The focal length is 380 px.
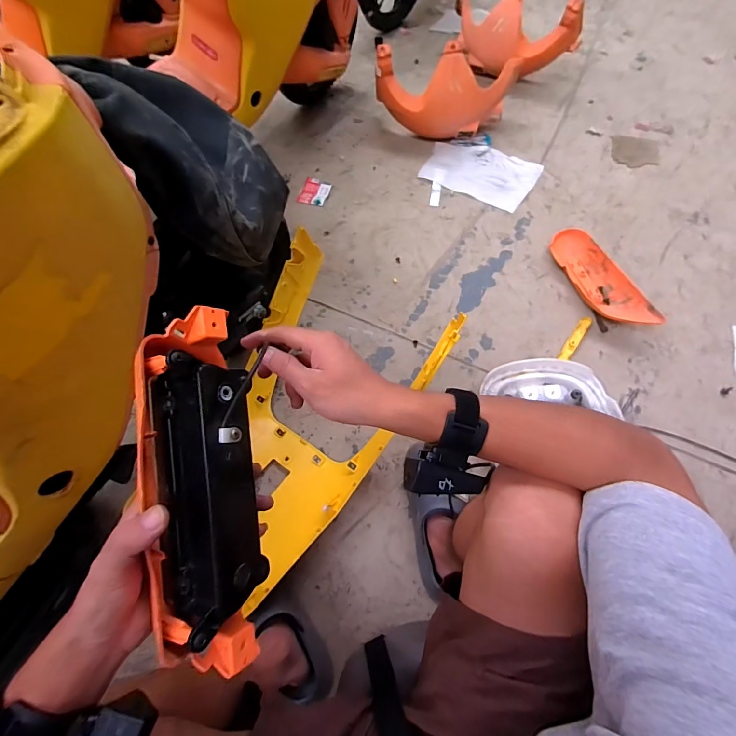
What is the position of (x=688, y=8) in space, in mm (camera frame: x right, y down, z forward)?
(1312, -1472, 1553)

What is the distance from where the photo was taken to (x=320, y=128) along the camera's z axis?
1280mm

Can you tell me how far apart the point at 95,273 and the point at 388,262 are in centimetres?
73.0

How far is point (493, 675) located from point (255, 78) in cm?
125.6

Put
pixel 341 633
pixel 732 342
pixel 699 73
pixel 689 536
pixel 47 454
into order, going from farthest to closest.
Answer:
pixel 699 73
pixel 732 342
pixel 341 633
pixel 47 454
pixel 689 536

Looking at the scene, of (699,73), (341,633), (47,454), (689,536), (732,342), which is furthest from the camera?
(699,73)

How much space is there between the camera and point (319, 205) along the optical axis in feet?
3.667

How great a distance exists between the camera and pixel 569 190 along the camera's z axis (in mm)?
1104

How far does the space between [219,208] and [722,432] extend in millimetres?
1018

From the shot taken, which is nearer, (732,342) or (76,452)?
(76,452)

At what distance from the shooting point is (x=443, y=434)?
12.68 inches

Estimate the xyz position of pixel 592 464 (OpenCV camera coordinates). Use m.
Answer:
(0.175, 0.075, 0.295)

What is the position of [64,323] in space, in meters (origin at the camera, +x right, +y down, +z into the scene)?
(-0.296, -0.043, 0.369)

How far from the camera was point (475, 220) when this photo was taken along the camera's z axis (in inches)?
41.96

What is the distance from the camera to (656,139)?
3.883 ft

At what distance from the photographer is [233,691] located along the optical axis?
420 mm

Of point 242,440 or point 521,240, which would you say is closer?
point 242,440

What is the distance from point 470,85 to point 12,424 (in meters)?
1.292

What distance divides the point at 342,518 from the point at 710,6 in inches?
95.93

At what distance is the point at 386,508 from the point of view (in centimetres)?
72.9

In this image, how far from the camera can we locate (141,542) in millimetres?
236

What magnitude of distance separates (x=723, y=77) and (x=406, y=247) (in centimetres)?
134.5

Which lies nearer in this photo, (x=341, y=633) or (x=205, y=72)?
(x=341, y=633)
